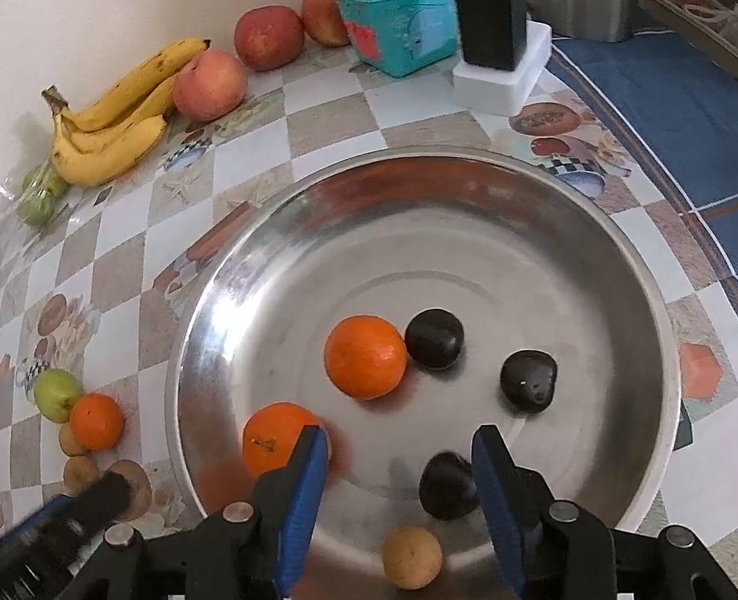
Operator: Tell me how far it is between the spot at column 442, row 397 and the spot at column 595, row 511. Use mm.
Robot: 86 mm
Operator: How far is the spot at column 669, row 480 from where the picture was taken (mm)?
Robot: 131 mm
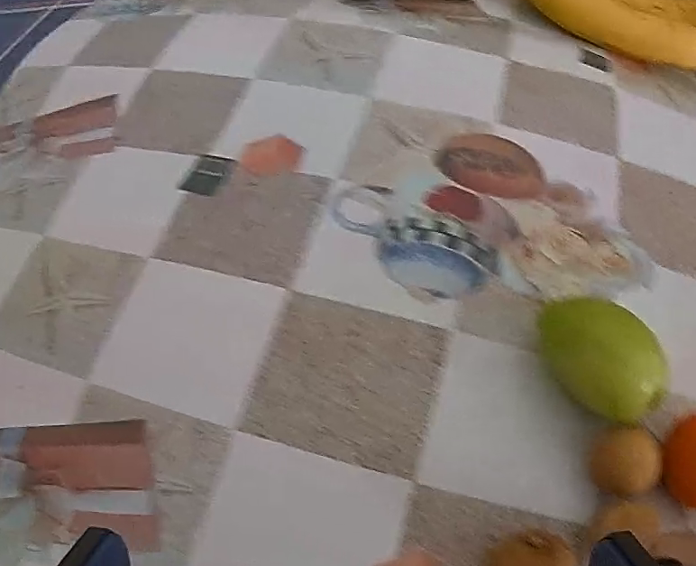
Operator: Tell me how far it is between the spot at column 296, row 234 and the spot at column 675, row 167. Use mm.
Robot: 203 mm
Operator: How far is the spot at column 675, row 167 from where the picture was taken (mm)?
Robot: 258 mm
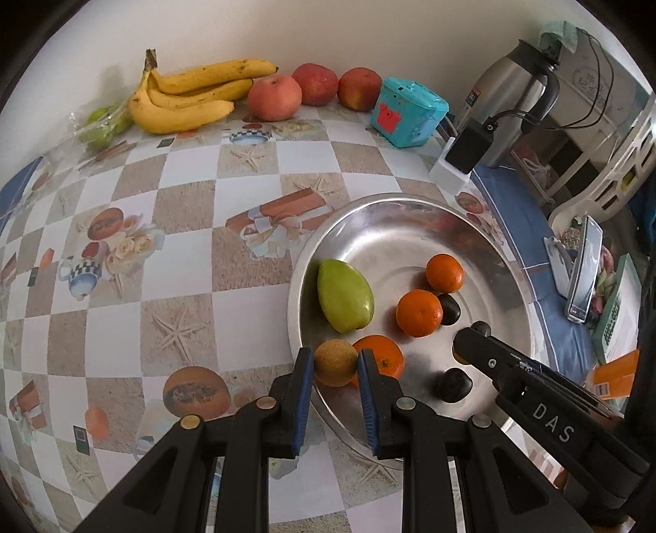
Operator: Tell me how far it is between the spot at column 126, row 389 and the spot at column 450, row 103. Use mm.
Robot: 701 mm
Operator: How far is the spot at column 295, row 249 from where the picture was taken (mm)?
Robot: 208 mm
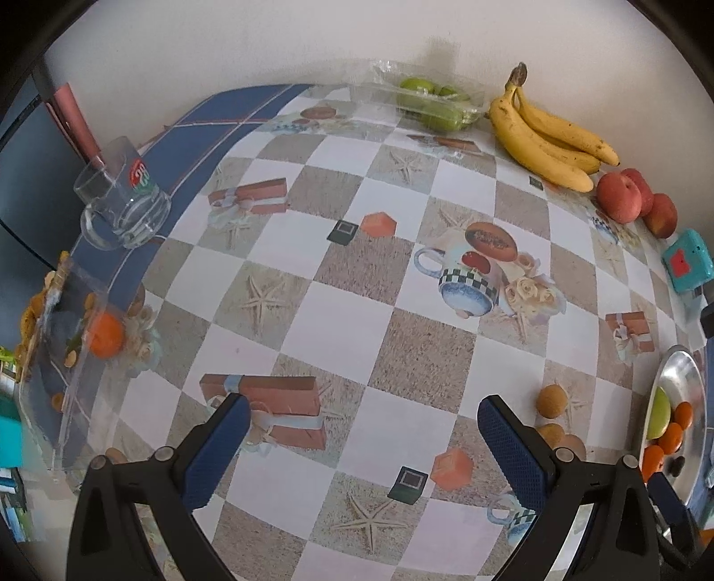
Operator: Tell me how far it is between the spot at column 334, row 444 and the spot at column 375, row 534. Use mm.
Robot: 73 mm
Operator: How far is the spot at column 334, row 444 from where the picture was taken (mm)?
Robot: 166 mm
